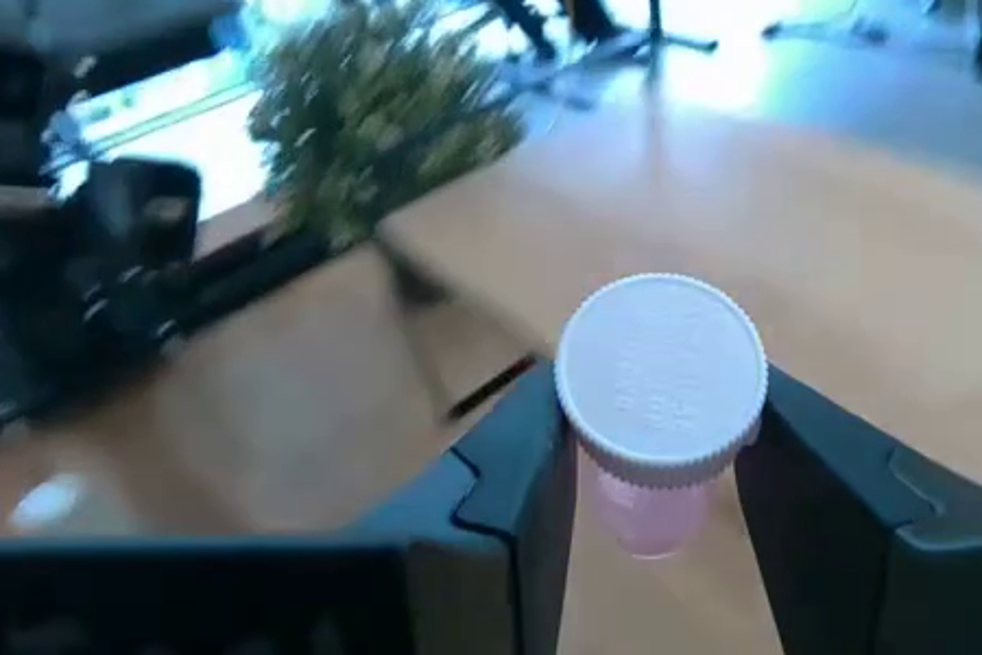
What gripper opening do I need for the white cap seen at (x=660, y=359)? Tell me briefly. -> Something like 2.5 centimetres.
